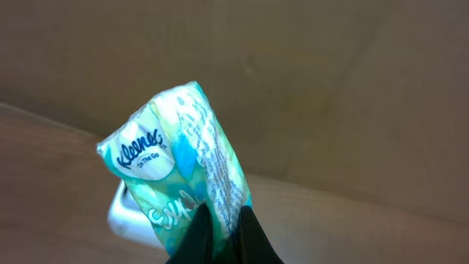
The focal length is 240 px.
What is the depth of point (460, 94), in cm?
23.7
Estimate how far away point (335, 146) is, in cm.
34.6
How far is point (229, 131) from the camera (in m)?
0.370
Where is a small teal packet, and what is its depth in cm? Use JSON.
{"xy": [168, 152], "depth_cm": 8.4}
